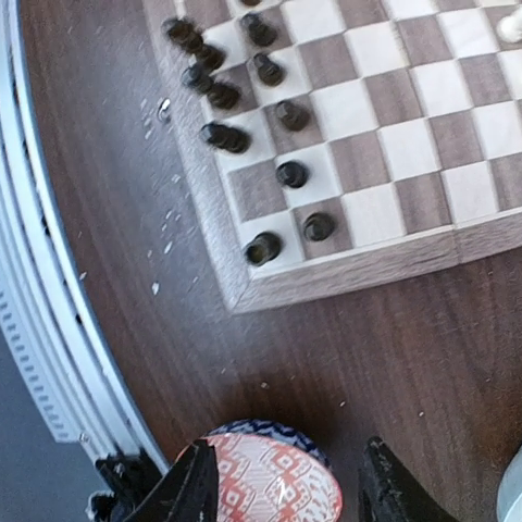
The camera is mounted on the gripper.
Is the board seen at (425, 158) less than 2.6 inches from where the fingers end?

No.

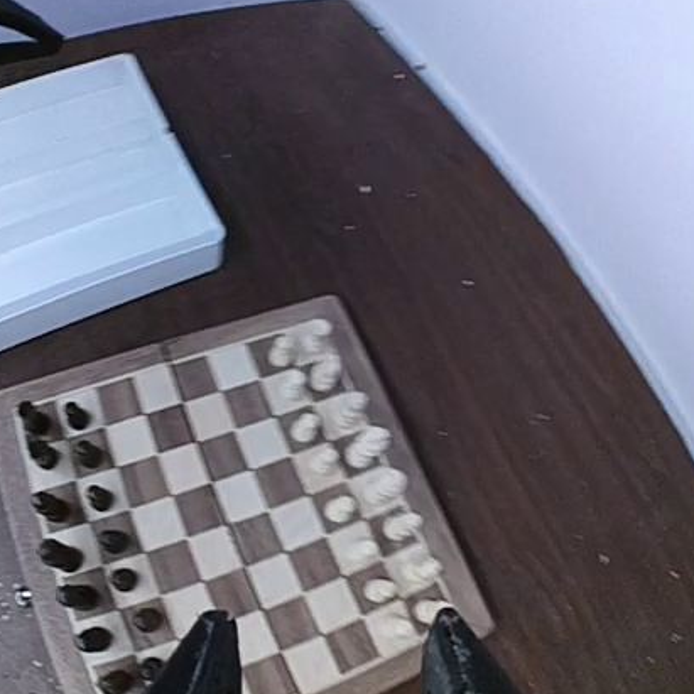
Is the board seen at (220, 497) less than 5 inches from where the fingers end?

No.

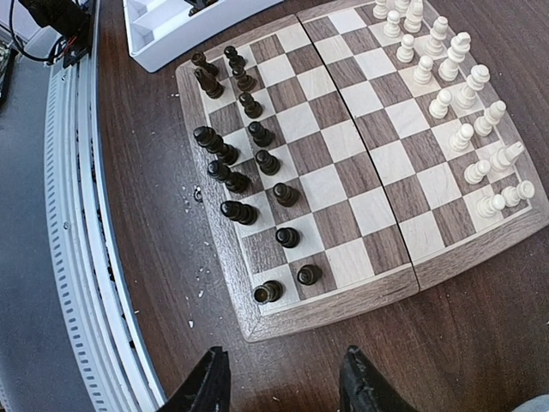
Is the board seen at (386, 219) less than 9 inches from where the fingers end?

Yes.

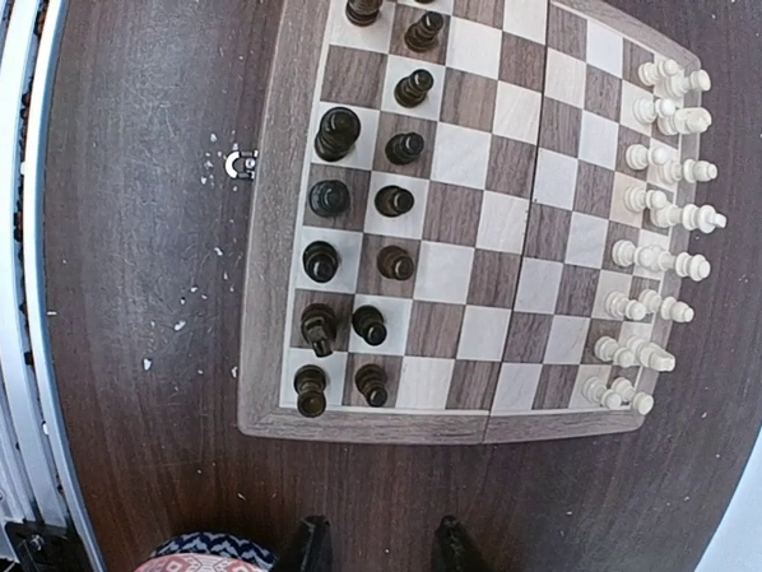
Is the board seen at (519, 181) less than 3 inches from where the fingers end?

No.

